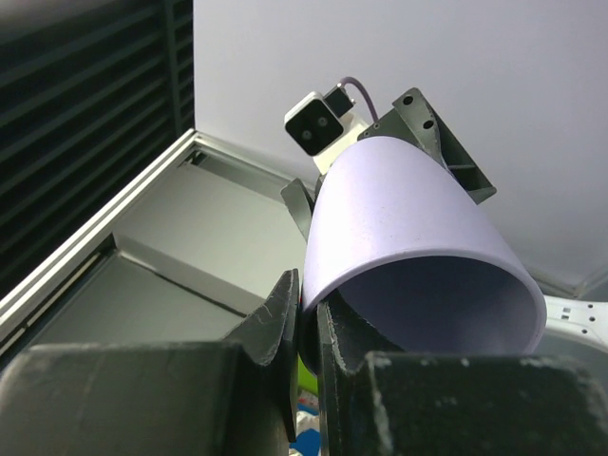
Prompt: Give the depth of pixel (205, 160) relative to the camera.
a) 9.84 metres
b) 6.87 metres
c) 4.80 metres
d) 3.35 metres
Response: d)

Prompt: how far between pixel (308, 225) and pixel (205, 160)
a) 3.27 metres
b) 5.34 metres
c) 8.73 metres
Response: a)

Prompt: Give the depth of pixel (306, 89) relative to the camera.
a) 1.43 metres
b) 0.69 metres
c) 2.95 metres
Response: b)

